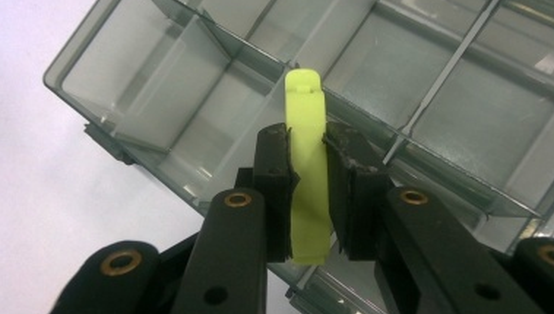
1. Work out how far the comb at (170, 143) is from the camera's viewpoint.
I can't find the comb in this picture.
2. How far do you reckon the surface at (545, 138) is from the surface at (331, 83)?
roughly 9.6 centimetres
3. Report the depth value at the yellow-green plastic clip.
I'd say 9.5 centimetres.
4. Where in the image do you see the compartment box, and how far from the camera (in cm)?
(193, 70), 15.3 centimetres
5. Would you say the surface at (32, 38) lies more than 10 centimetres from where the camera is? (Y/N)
Y
